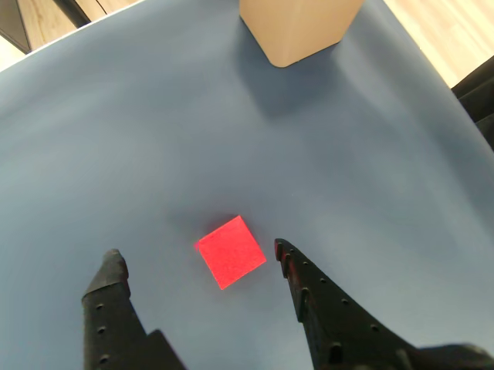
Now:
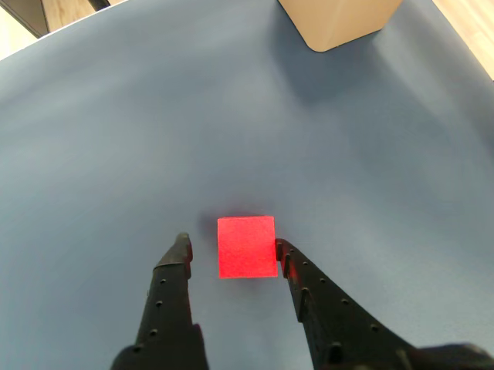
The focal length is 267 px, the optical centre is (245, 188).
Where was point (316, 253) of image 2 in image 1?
[347, 203]
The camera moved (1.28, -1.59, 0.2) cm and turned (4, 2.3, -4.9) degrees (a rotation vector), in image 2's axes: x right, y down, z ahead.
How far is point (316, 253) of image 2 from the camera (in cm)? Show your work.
In image 1: (347, 203)
Lens distortion: small
With the camera's turn undone = (347, 203) rotated by (-4, -2.3, 4.9) degrees = (333, 230)
Shift in y = 230 - 253 = -23 px
Pixels from centre = 230 - 188 = 42 px
Depth = (focal length * move down - pixels from centre * move ahead) / shift = (267 * (-1.59) - 42 * 0.2) / (-23) = (-424.53 - 8.4) / (-23) = -432.93 / (-23) = 18.8 cm
